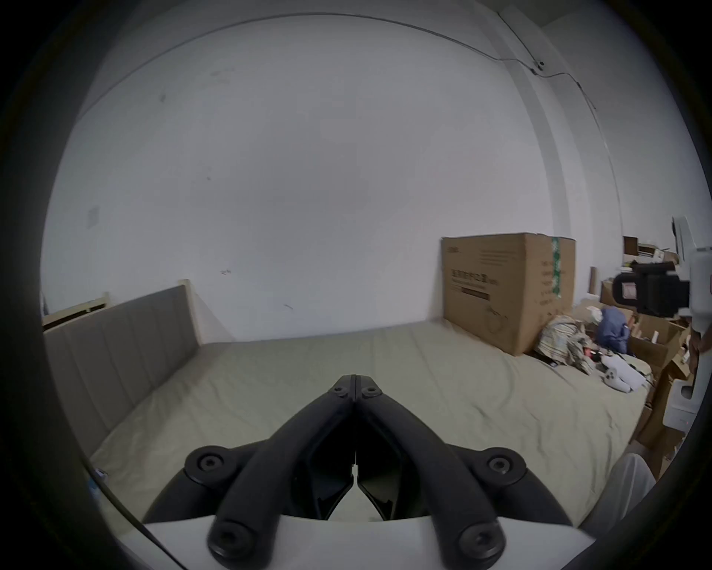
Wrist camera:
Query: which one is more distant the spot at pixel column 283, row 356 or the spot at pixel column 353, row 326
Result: spot at pixel column 353, row 326
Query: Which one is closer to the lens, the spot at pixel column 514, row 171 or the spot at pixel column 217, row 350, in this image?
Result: spot at pixel column 217, row 350
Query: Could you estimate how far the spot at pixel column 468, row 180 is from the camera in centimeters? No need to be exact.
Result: 117
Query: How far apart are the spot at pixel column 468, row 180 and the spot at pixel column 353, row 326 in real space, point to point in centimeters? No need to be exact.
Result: 121
